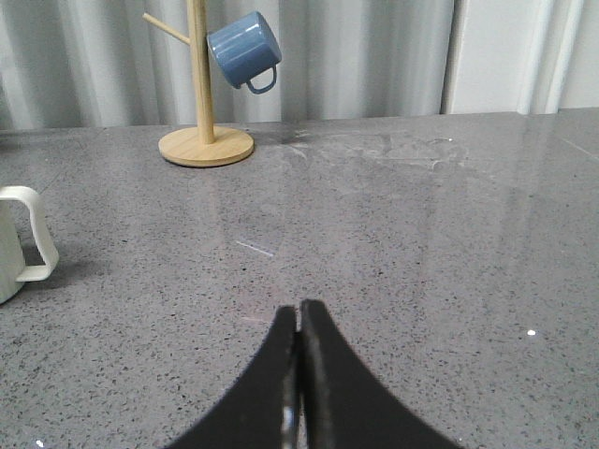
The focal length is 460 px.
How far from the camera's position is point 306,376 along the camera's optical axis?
0.304 feet

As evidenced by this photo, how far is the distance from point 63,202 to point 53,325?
21.1cm

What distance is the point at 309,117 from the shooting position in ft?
2.58

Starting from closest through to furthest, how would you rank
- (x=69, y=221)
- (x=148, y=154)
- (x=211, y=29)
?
(x=69, y=221), (x=148, y=154), (x=211, y=29)

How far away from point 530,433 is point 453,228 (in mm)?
217

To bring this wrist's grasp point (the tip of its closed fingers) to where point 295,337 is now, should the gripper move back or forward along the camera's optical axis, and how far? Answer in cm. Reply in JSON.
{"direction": "back", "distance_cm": 2.2}

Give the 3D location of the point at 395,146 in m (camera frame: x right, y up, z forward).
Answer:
(0.128, 0.095, 0.637)

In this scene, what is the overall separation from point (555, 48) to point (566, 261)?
19.01 inches

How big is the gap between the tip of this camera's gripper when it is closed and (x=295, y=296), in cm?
23.0

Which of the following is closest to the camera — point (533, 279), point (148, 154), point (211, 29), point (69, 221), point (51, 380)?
point (51, 380)

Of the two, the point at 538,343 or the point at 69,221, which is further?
the point at 69,221

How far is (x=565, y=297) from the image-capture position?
33.9 centimetres

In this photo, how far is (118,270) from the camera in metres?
0.38

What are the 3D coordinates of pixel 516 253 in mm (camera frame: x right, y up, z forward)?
(181, -33, 393)

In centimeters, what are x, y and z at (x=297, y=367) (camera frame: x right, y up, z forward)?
(-0.1, -3.0, 8.9)

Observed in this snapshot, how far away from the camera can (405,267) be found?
376mm

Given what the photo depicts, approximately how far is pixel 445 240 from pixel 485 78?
44.8cm

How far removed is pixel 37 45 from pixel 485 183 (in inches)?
26.07

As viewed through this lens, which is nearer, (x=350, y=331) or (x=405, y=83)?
(x=350, y=331)

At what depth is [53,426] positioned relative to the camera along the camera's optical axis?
25.1 cm

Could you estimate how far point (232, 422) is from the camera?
67mm

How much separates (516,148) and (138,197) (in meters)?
0.49

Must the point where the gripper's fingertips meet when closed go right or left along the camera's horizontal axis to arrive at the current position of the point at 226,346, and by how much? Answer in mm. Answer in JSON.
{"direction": "left", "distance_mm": 51}

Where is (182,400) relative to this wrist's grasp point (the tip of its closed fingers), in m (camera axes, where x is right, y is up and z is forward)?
(-0.070, -0.075, 0.146)

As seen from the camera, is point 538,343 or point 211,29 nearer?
point 538,343

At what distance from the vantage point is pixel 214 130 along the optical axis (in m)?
0.66

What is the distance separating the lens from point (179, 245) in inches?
16.29
